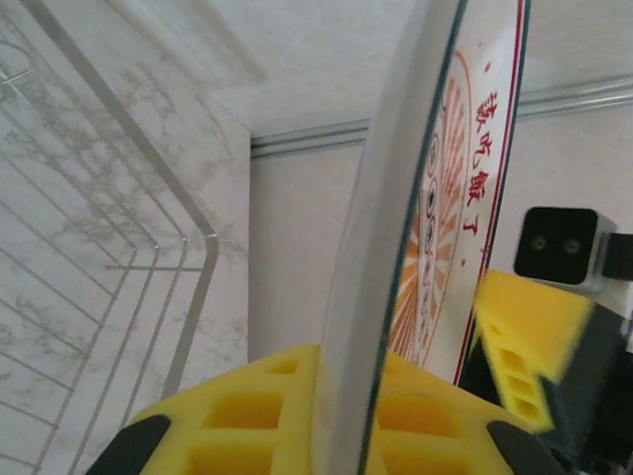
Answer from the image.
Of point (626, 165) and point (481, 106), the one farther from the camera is point (626, 165).
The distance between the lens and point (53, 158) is 0.411 m.
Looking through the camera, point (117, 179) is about 0.486 m away.
